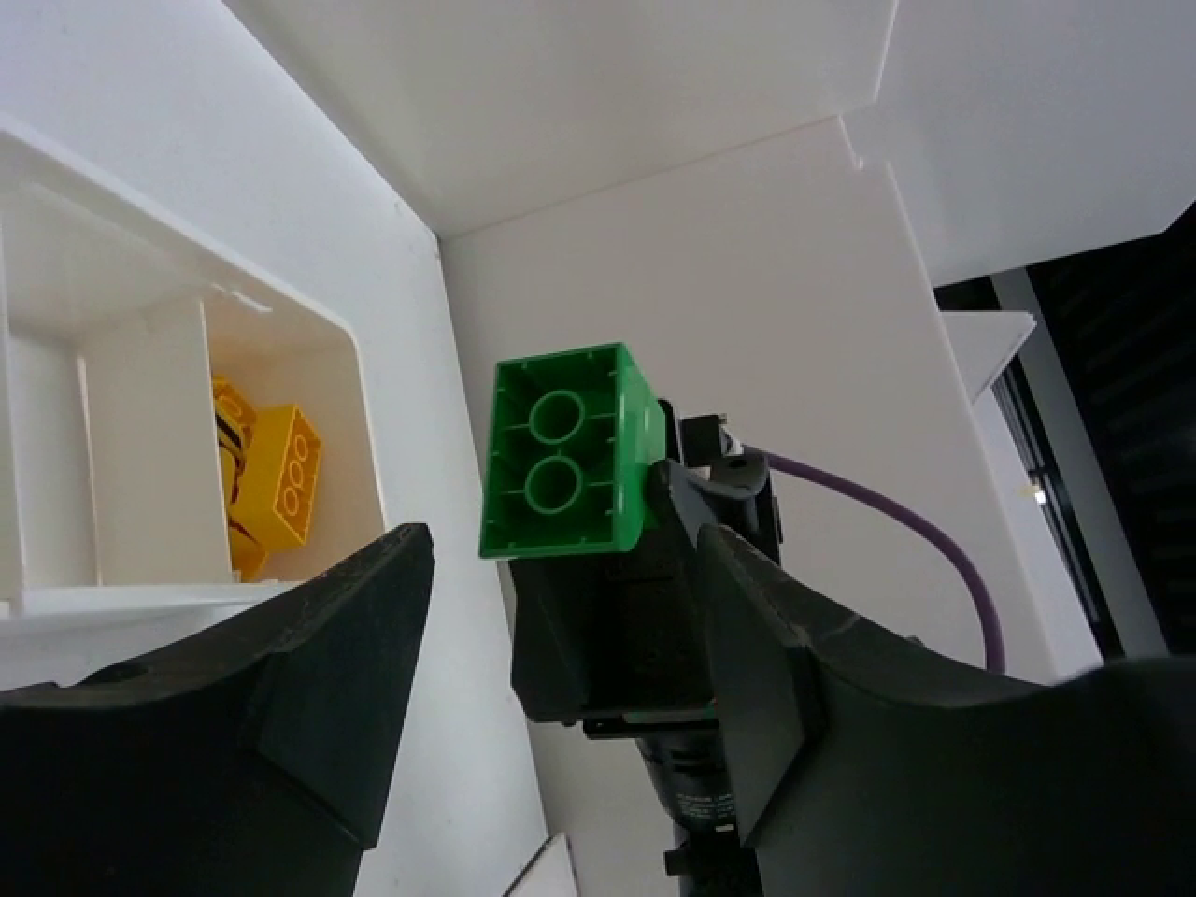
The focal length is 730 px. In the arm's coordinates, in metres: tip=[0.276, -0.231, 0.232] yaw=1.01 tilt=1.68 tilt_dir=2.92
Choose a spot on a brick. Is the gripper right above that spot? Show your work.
Brick: pixel (559, 451)
Spot straight below the gripper: (572, 538)
Gap right in the picture ~ -0.010 m
Gap up in the picture ~ 0.020 m
Picture right, in the arm's axes = (cos(yaw), sin(yaw)) = (cos(1.01), sin(1.01)) = (0.532, 0.847)
Picture up, in the arm's axes = (-sin(yaw), cos(yaw)) = (-0.847, 0.532)
Move = gap right * picture right + gap up * picture up = -0.010 * (0.532, 0.847) + 0.020 * (-0.847, 0.532) = (-0.022, 0.002) m
Target = tip + move = (0.276, -0.231) + (-0.022, 0.002) = (0.254, -0.229) m
Length of the move = sqrt((-0.022)**2 + 0.002**2) = 0.022 m
Lined up (within 0.02 m)? 0.022 >= 0.02, so no
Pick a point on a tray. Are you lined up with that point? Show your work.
Tray: pixel (142, 438)
Spot straight below the gripper: (572, 538)
Gap right in the picture ~ -0.006 m
Gap up in the picture ~ 0.145 m
Picture right, in the arm's axes = (cos(yaw), sin(yaw)) = (cos(1.01), sin(1.01)) = (0.532, 0.847)
Picture up, in the arm's axes = (-sin(yaw), cos(yaw)) = (-0.847, 0.532)
Move = gap right * picture right + gap up * picture up = -0.006 * (0.532, 0.847) + 0.145 * (-0.847, 0.532) = (-0.126, 0.072) m
Target = tip + move = (0.276, -0.231) + (-0.126, 0.072) = (0.150, -0.159) m
Length of the move = sqrt((-0.126)**2 + 0.072**2) = 0.145 m
Lined up (within 0.02 m)? 0.145 >= 0.02, so no
